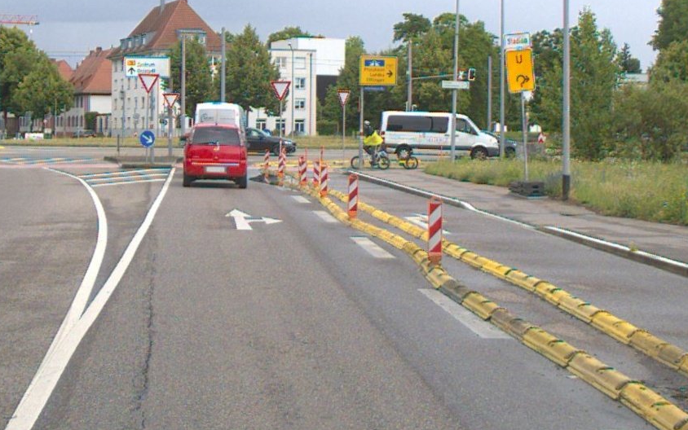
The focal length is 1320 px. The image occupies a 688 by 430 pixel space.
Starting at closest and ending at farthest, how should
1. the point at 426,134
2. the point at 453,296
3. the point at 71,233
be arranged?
the point at 453,296 → the point at 71,233 → the point at 426,134

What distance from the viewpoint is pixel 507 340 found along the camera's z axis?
9908mm

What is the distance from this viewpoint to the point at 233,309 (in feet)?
36.1

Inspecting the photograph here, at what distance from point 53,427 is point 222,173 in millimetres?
26785

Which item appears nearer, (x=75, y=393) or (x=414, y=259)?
(x=75, y=393)

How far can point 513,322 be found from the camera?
34.3 ft

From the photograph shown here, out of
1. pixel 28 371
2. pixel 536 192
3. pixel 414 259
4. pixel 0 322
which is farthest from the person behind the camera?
pixel 536 192

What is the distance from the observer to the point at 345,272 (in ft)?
46.4

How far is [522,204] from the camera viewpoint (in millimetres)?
27169

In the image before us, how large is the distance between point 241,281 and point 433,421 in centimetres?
613

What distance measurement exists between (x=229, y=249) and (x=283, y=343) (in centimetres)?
688

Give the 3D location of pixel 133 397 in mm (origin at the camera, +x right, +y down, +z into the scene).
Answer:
(-1182, 978, 7388)

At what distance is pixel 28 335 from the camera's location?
378 inches

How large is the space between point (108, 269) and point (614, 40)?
1662 inches

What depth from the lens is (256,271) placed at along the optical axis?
13.9 m

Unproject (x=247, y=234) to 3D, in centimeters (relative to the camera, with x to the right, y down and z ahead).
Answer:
(-137, 27, 1859)

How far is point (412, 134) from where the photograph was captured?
215ft

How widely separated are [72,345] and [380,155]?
45.4 metres

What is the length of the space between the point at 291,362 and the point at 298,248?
8206 millimetres

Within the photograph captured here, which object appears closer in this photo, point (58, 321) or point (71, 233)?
point (58, 321)

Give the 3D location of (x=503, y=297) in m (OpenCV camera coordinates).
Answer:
(1.46, 0.72, 12.41)

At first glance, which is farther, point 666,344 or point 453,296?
point 453,296

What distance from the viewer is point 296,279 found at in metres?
13.3
